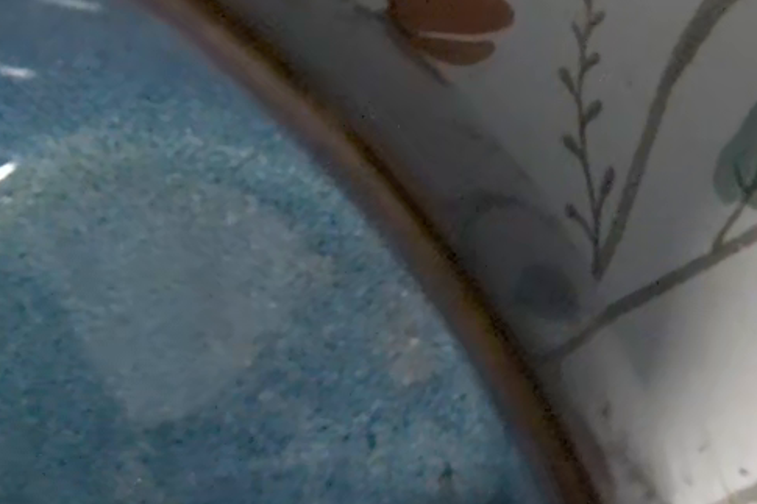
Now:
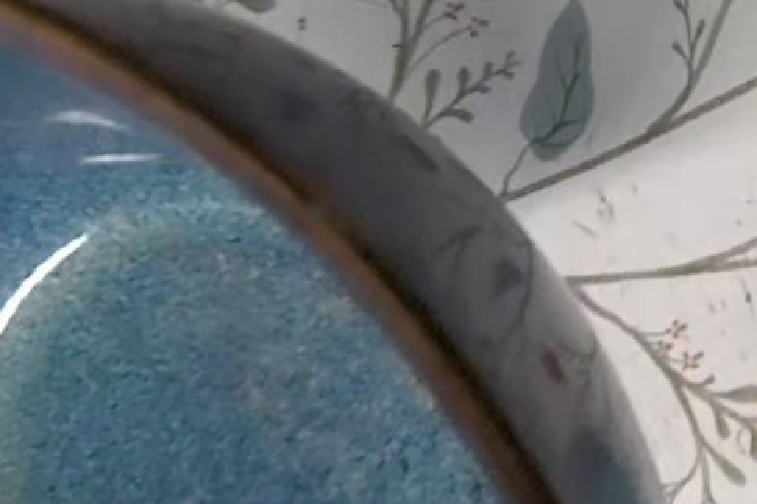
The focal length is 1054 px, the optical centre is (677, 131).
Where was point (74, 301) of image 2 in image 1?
moved
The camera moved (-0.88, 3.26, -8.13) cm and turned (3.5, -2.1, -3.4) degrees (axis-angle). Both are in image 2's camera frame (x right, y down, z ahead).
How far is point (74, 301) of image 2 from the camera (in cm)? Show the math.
Match in image 1: it moved, so can't triangulate
Depth: about 14.2 cm
